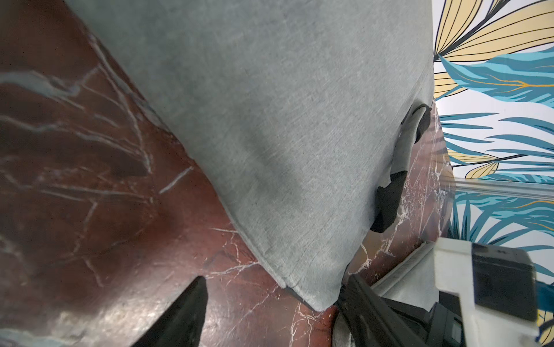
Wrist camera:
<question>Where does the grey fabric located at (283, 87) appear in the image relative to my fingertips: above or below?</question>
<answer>In the image, the grey fabric located at (283, 87) is above the fingertips.</answer>
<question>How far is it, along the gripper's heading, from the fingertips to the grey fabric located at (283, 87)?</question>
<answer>To be level with the grey fabric located at (283, 87), the gripper must still advance 2.4 inches.</answer>
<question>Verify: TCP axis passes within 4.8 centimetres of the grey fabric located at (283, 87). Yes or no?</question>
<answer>No</answer>
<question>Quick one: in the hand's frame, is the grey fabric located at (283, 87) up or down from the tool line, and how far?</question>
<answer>In the end effector's frame, the vertical correction needed to align with the grey fabric located at (283, 87) is 3.1 inches up.</answer>
